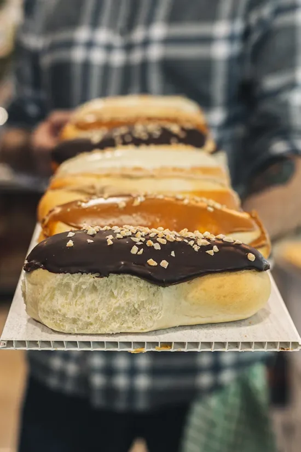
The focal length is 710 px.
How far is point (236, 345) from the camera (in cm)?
42.0
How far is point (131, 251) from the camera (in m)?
0.420
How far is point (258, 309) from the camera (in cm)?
43.7
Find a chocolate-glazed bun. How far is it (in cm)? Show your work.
Pixel: (140, 280)
Edge pixels: (22, 285), (267, 278)
Span in pixels = √((267 - 22)² + (285 - 278)²) = 245 px
Real span ≈ 14.8 cm
Depth = focal length · real span / span in pixels = 710 · 14.8 / 245 = 42.9 cm
